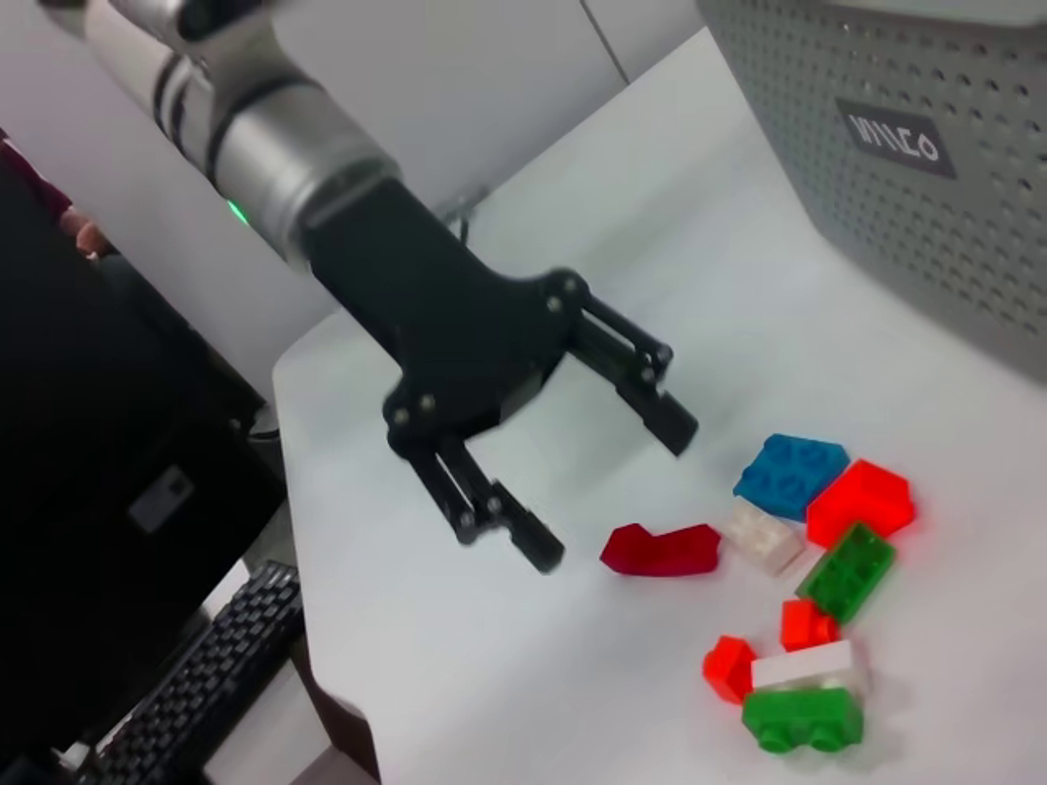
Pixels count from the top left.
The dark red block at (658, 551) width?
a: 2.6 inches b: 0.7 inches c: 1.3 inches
b
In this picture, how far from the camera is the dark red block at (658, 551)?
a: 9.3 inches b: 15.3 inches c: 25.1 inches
b
